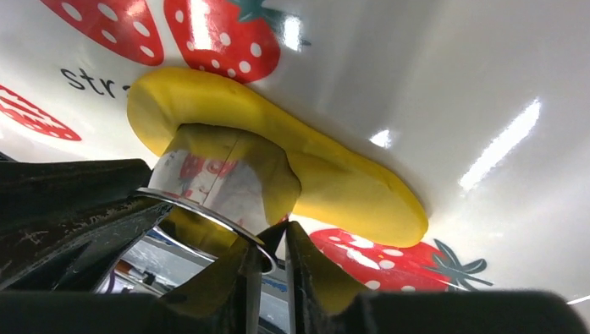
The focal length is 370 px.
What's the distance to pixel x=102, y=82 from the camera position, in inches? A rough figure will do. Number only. 5
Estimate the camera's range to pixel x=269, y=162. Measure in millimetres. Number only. 126
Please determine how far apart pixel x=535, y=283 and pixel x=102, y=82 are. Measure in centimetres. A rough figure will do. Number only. 18
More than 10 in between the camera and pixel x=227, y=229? Nope
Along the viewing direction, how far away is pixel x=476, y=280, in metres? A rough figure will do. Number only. 0.16
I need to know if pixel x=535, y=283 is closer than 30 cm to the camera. Yep
